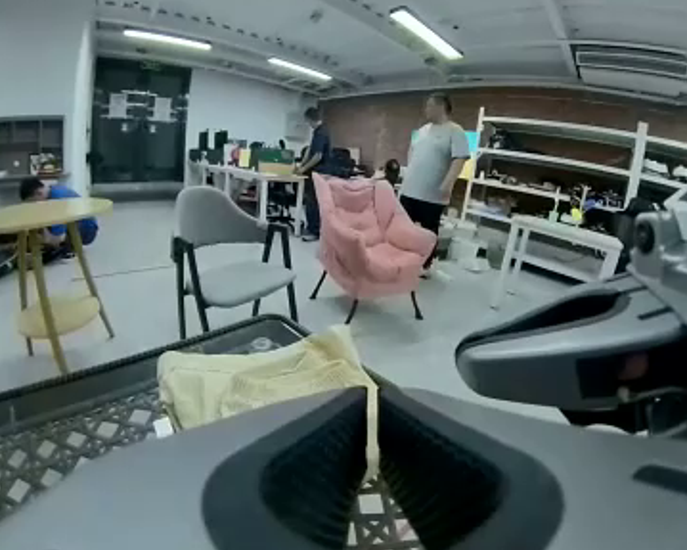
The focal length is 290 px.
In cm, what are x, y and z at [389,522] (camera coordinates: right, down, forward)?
(3.5, 21.1, 20.6)

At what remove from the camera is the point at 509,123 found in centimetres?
313.4

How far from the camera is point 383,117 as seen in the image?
16.906 feet

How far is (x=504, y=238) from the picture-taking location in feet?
12.150

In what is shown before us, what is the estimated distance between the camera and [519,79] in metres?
3.294

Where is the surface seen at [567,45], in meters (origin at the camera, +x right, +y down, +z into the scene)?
(2.398, -2.464, 2.057)

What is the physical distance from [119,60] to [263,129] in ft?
9.869

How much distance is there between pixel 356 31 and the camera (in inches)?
131.24

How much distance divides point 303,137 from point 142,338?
5395 mm

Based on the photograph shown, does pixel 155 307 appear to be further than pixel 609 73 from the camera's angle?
No

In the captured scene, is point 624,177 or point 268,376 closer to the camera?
point 268,376

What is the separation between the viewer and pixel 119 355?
1230 mm

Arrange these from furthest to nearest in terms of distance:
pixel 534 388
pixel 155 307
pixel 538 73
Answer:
pixel 538 73 → pixel 155 307 → pixel 534 388

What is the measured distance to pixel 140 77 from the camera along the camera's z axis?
3.962m

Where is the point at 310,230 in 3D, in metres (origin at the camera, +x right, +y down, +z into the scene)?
(-0.447, -0.598, 3.920)

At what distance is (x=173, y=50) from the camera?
12.215ft

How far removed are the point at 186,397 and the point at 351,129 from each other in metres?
6.330

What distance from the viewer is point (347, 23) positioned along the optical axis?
3138 mm

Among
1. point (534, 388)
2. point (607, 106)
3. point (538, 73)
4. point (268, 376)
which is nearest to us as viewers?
point (534, 388)

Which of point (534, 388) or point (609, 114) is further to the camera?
point (609, 114)

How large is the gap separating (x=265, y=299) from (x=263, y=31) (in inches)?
165.91

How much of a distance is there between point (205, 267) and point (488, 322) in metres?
2.318

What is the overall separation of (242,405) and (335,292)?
1.904m
